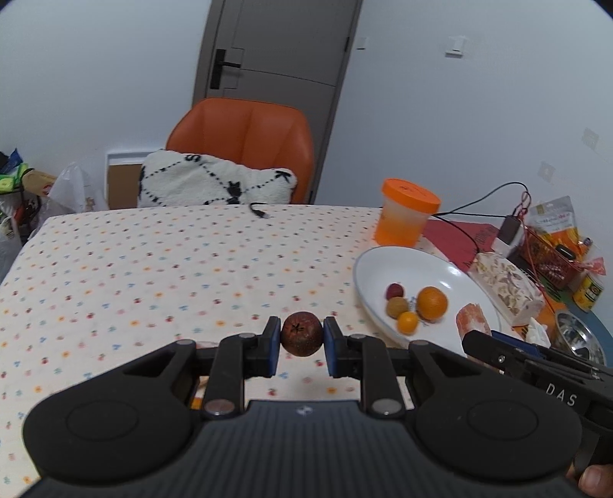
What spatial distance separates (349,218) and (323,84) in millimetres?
1356

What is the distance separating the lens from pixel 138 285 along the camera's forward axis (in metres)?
0.28

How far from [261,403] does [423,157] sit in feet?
4.00

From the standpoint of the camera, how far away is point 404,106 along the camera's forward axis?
1119mm

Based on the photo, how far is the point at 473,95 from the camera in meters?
0.79

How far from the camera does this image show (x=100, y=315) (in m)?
0.23

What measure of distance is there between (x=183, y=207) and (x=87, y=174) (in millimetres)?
1198

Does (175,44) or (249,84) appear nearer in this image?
(175,44)

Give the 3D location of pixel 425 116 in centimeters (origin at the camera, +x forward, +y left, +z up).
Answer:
(102.4, -51.0, 58.9)

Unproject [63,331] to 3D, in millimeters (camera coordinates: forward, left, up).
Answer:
(195, 232, -73)

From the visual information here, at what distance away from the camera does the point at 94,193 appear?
1.17 m

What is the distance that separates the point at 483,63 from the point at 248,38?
1.15 m

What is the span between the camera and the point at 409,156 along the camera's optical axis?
3.754 feet

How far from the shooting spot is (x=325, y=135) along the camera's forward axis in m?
1.70

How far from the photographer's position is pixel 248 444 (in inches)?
1.86

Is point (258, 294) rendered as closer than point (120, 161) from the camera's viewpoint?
Yes
